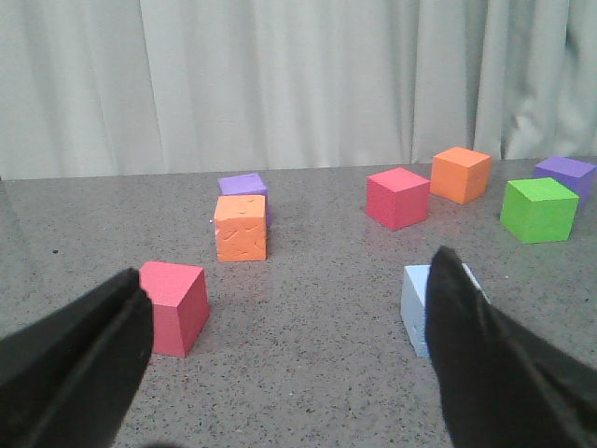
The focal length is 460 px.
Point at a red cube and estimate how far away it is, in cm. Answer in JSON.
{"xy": [396, 191], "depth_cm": 59.6}
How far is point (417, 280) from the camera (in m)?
0.427
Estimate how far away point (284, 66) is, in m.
0.760
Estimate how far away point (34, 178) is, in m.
0.836
